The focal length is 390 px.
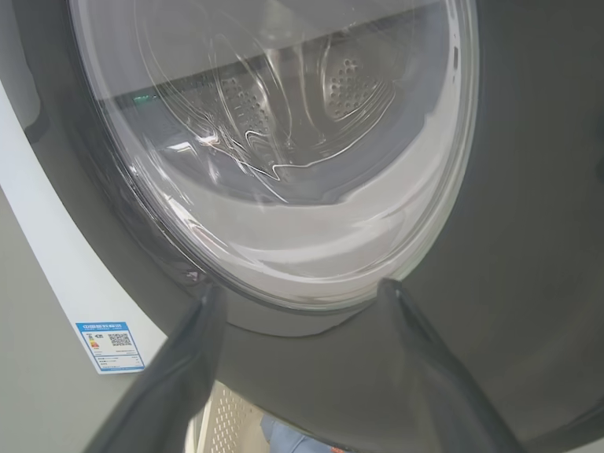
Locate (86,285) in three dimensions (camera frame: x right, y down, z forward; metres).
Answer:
(-0.266, 0.074, 0.481)

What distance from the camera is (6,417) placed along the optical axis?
54.1 cm

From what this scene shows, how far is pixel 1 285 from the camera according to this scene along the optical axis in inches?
30.56

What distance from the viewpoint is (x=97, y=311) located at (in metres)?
0.506

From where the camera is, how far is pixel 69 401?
1.840 feet

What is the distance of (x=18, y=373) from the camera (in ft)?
1.971

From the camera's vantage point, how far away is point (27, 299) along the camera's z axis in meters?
0.740

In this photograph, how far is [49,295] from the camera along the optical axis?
74.7 cm

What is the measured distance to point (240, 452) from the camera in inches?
19.48

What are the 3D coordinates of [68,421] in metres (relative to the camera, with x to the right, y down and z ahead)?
(-0.333, 0.278, 0.536)

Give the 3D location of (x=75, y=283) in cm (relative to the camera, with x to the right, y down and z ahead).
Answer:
(-27.9, 7.1, 47.9)

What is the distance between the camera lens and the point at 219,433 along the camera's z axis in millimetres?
446
